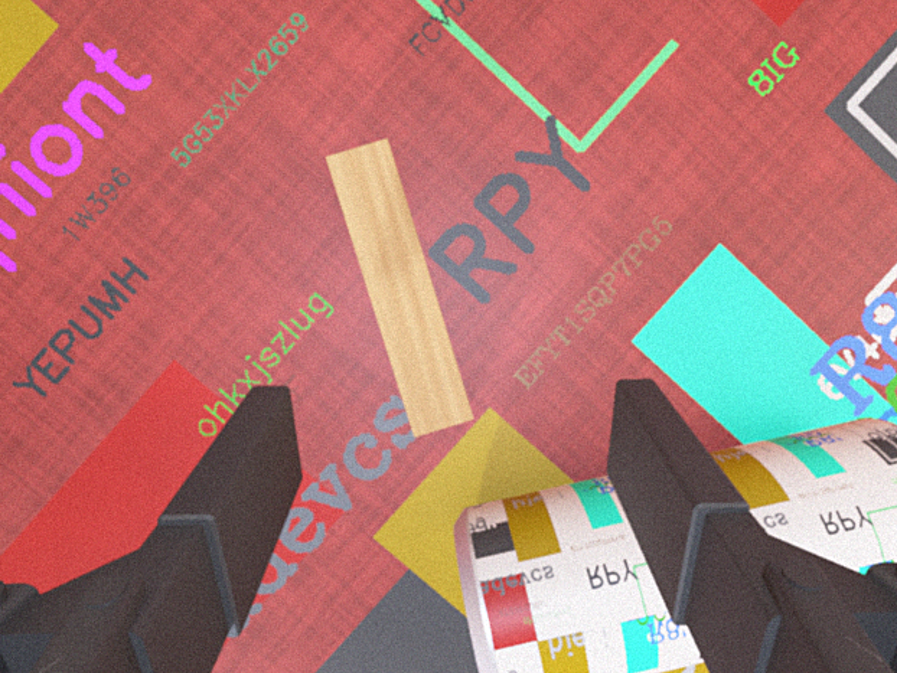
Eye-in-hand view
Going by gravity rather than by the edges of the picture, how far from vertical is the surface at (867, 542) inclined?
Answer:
about 75°
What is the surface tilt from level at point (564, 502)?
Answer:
about 78°
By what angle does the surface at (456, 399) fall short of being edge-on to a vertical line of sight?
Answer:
about 90°
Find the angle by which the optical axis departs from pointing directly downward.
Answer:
about 3°
